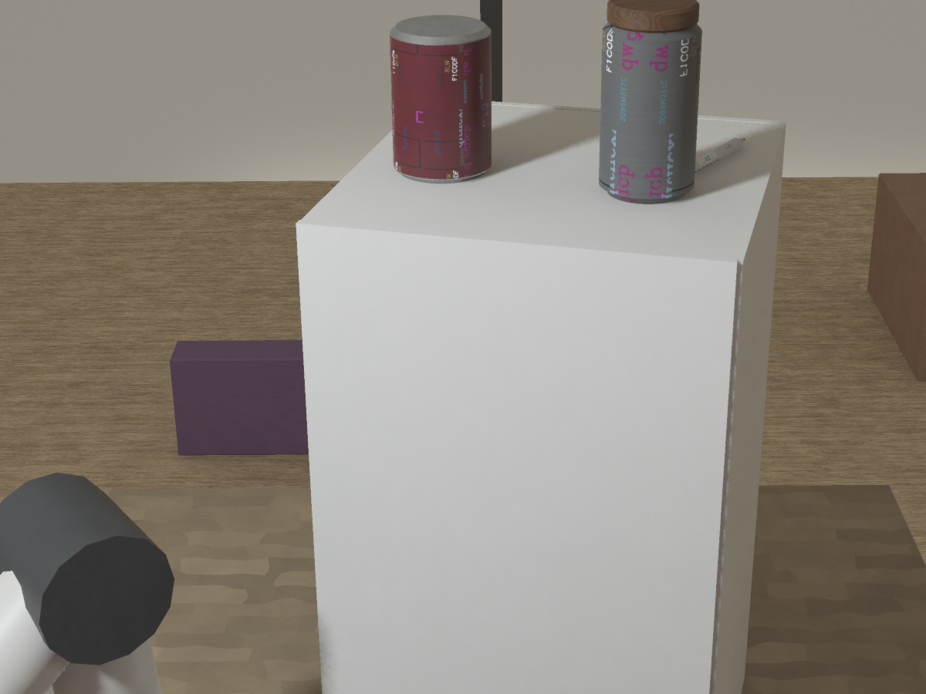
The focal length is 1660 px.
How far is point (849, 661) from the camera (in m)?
1.600
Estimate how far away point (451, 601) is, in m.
1.247
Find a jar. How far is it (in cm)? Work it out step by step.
Position in the image: (650, 99)
Opposite edges: (601, 100), (697, 102)
Span in pixels = sqrt((697 - 601)^2 + (102 - 100)^2) = 96 px
Physical span ≈ 6.7 cm
Distance = focal length * physical span / span in pixels = 1660 * 6.7 / 96 = 115.9 cm
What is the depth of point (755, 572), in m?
1.745
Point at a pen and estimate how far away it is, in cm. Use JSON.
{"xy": [718, 153], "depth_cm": 125.6}
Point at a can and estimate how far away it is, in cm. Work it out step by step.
Position in the image: (441, 98)
Opposite edges: (440, 15), (440, 183)
Span in pixels = 183 - 15 = 168 px
Physical span ≈ 12.4 cm
Distance = focal length * physical span / span in pixels = 1660 * 12.4 / 168 = 122.5 cm
